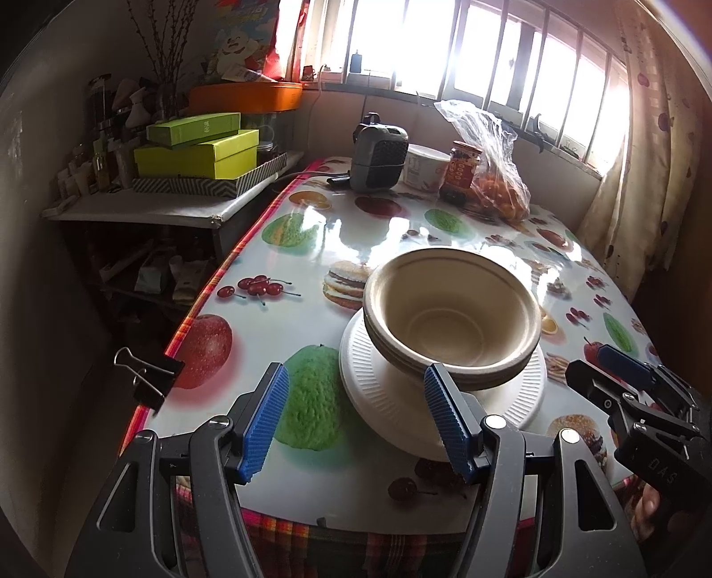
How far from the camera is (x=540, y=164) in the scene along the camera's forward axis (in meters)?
0.639

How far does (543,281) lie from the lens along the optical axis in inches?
14.27

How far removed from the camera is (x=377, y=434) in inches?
7.02

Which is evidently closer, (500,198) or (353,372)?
(353,372)

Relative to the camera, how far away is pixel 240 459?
0.215 ft

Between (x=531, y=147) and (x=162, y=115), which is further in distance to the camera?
(x=531, y=147)

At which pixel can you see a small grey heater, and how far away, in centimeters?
(378, 151), 42.5 centimeters

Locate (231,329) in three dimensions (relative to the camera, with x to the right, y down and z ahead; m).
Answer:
(-0.110, 0.028, 0.228)

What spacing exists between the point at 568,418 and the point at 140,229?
1.066 m

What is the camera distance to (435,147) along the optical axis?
69.3 cm

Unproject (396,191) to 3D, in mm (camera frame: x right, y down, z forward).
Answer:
(86, -221, 530)

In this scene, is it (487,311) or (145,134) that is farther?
(145,134)

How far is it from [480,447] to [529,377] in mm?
160

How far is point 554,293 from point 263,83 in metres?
0.718

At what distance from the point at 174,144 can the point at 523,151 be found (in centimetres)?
89.3

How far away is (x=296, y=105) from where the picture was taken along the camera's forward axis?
0.594m

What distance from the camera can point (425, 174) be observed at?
21.06 inches

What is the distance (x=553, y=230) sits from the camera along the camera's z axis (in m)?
0.555
